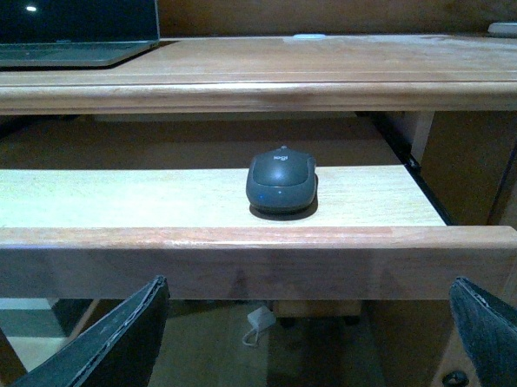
How far forward must the end effector still travel before its fingertips draw even with the mouse? Use a full sentence.
The fingertips would draw even with the mouse after a forward move of 15.7 cm.

how far left or right do the fingers have to go to be in line with the mouse
Use a full sentence.
To be in line with the mouse, the fingertips should slide 0.6 cm to the left.

